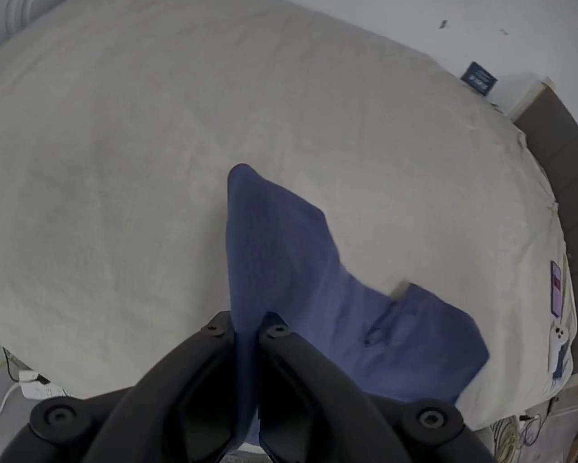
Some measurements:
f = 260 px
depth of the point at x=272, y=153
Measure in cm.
35.4
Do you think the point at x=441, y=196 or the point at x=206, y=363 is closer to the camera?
point at x=206, y=363
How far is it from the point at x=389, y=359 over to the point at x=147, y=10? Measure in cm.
93.0
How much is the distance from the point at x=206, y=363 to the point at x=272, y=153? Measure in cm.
32.1
